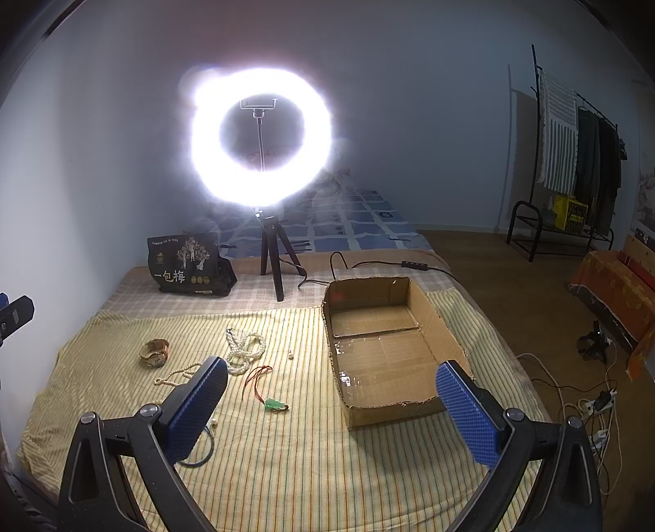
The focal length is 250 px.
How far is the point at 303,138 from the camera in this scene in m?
0.413

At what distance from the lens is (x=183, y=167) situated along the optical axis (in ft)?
3.136

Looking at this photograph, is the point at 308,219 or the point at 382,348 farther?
the point at 308,219

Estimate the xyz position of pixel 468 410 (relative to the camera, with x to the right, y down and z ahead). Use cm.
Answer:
(5.1, 4.6, 7.4)

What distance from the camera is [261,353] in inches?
15.73

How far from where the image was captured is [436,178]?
5.511 ft

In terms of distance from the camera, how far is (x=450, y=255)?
150.4 centimetres

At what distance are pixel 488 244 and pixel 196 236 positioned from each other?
1943 millimetres

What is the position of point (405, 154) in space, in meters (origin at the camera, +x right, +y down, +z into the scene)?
(0.553, -0.942, 1.595)

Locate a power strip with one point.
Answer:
(594, 405)

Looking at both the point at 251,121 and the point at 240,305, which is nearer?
the point at 251,121

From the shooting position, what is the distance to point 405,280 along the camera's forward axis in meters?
0.469

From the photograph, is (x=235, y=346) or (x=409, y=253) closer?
(x=235, y=346)

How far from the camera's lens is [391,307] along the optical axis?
0.482 metres

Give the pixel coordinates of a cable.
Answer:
[379, 262]

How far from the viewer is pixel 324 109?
1.279 ft

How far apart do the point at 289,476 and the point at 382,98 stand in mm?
1942

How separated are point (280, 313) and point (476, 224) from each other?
2.017 meters

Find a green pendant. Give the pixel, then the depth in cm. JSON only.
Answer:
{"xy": [275, 405], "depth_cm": 31.0}

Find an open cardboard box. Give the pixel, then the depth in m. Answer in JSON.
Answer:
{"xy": [385, 348], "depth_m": 0.396}

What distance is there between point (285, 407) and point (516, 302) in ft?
4.167
